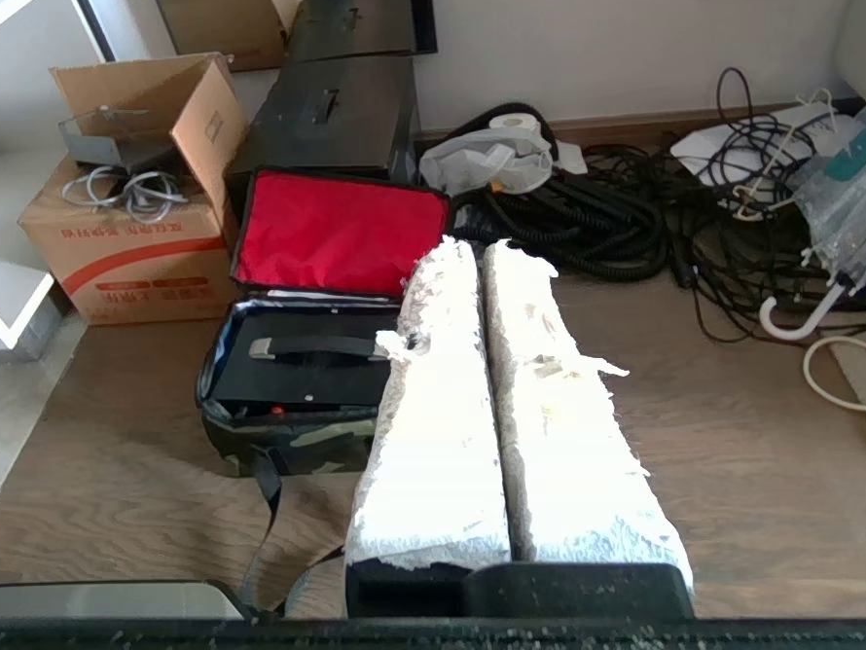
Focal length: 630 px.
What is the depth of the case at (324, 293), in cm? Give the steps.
Real size: about 41.7 cm
Opposite edges: (278, 470), (355, 178)
Apparent size = sqrt((355 - 278)^2 + (470 - 178)^2) = 302 px
Depth = focal length * real size / apparent size = 630 * 41.7 / 302 = 87.0 cm
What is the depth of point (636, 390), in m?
0.886
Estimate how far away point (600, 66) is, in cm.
122.0
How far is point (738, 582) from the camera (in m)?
0.694
